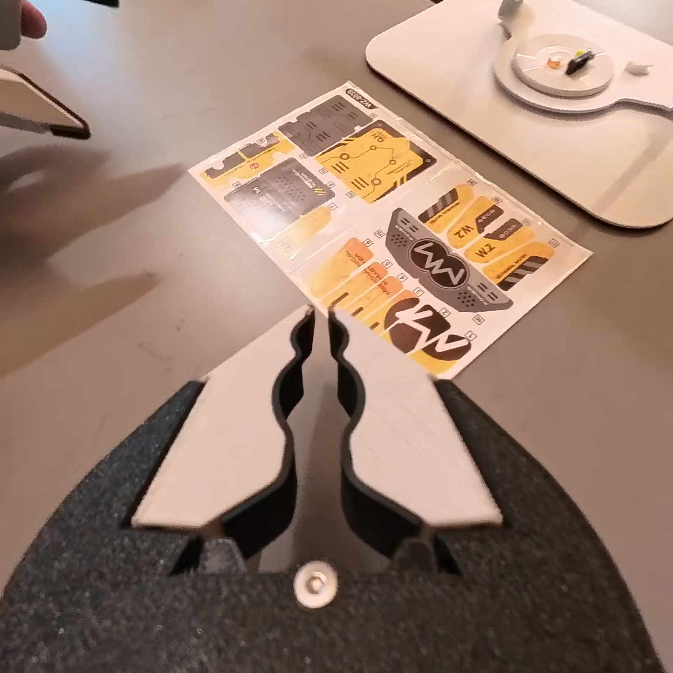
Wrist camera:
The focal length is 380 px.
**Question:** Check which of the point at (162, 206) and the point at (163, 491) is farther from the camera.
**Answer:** The point at (162, 206)

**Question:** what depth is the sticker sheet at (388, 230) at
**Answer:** 20.7 centimeters

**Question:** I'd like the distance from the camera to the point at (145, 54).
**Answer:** 27.8 centimeters

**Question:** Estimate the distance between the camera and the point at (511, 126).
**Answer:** 23.8 centimeters

